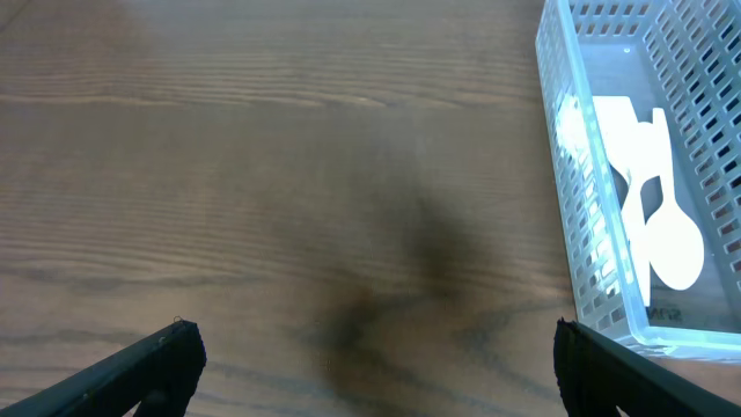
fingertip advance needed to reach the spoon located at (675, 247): 162 millimetres
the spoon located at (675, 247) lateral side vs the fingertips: right
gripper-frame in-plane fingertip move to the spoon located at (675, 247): right: 221 millimetres, down: 72 millimetres
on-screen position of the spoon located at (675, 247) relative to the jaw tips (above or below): above
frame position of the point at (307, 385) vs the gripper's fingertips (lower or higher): lower
